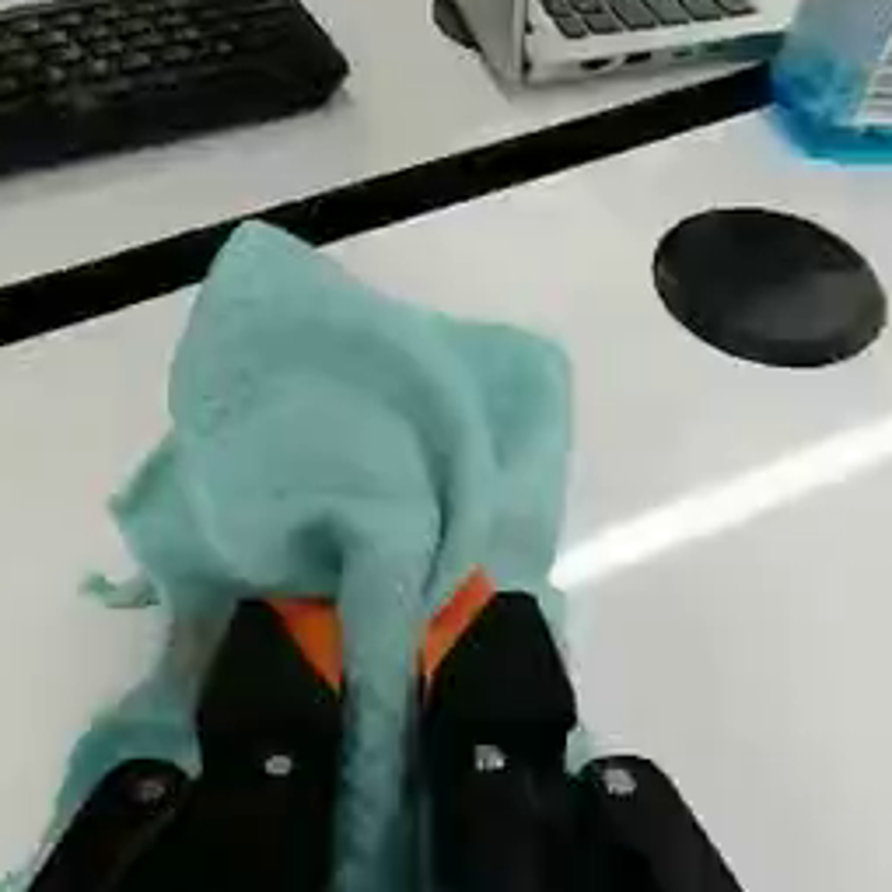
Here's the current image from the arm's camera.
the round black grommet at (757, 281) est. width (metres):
0.09
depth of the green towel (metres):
0.15
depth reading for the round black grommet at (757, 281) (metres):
0.33
